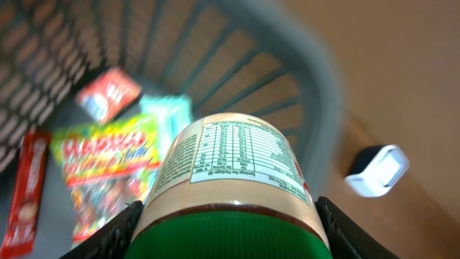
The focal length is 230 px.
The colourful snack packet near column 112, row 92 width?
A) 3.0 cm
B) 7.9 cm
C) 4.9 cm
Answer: B) 7.9 cm
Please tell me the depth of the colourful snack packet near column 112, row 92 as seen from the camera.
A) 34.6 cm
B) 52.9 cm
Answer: A) 34.6 cm
